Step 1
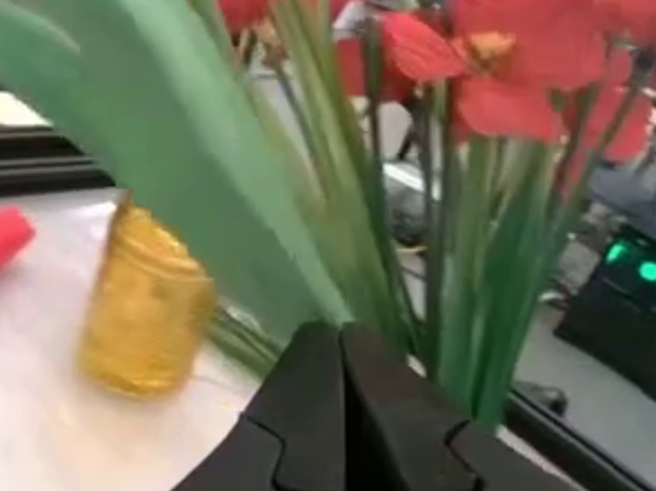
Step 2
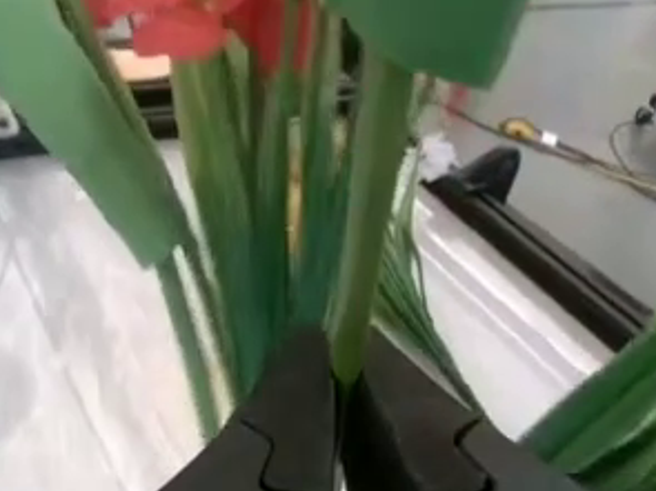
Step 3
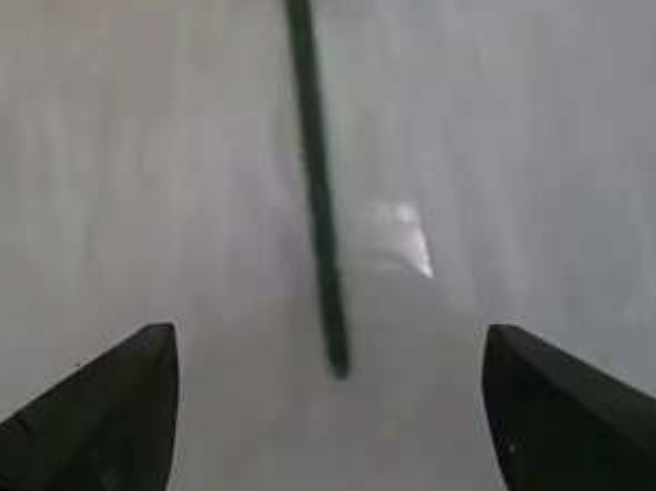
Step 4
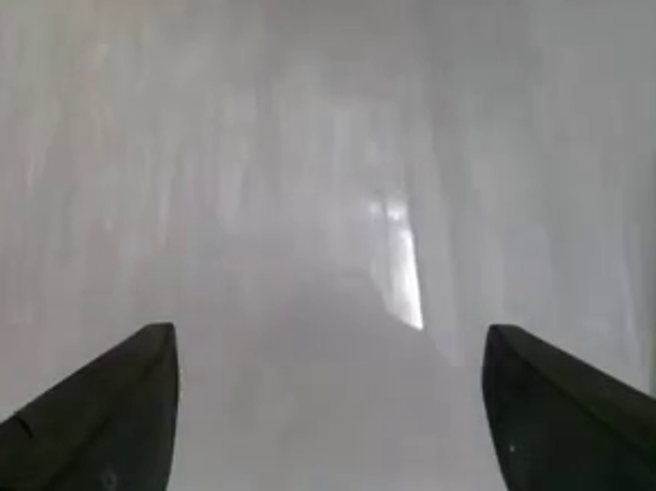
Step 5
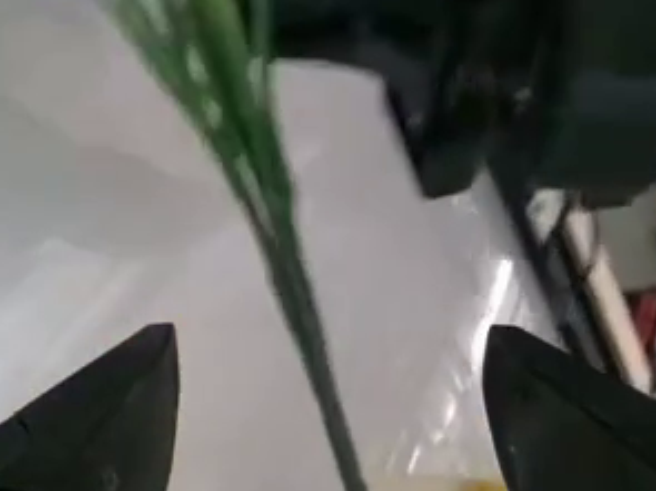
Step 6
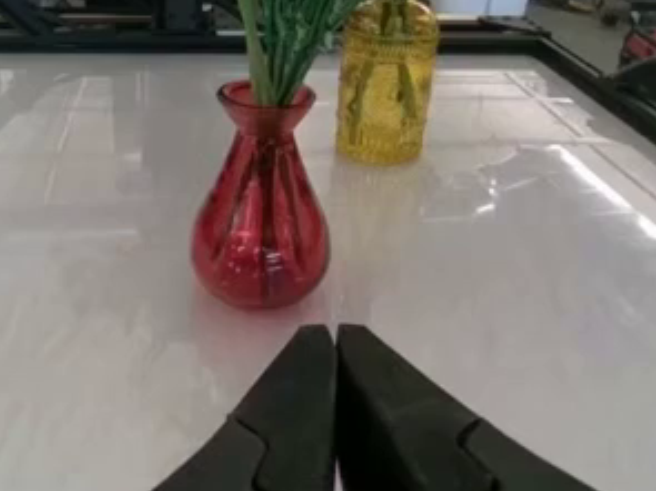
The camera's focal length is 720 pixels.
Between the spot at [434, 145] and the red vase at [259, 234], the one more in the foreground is the red vase at [259, 234].
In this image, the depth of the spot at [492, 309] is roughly 0.36 metres.
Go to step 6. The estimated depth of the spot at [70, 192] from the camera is 0.43 metres.
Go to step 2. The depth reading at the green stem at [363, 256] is 0.09 metres.
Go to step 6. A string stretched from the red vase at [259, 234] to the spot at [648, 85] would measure 0.46 metres.
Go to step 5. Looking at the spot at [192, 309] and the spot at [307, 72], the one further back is the spot at [307, 72].
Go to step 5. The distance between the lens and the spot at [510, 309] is 0.60 metres.
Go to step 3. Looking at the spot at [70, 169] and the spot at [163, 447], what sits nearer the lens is the spot at [163, 447].
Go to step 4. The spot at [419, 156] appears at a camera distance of 0.22 metres.
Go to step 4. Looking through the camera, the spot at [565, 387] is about 0.08 metres away.
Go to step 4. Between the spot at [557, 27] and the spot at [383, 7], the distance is 0.05 metres.
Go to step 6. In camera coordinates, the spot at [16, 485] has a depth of 0.24 metres.
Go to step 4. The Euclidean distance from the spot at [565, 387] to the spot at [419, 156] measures 0.14 metres.
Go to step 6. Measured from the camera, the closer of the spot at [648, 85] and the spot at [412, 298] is the spot at [412, 298].
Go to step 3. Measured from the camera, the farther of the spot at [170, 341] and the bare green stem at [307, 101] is the bare green stem at [307, 101].
